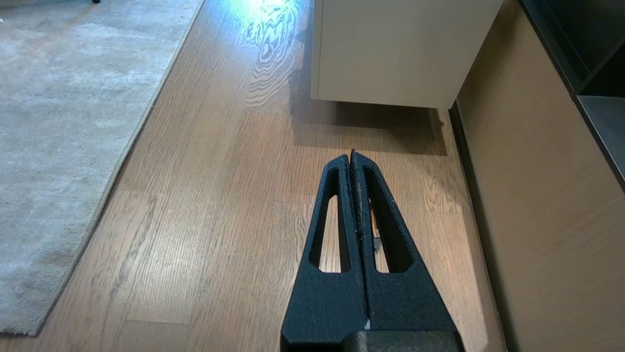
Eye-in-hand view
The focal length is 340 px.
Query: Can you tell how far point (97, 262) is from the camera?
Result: 74 centimetres.
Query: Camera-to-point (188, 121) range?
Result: 99 centimetres.
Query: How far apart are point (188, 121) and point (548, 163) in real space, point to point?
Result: 89 centimetres.
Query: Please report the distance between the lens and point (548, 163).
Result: 58 centimetres.
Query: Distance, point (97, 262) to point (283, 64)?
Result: 80 centimetres.
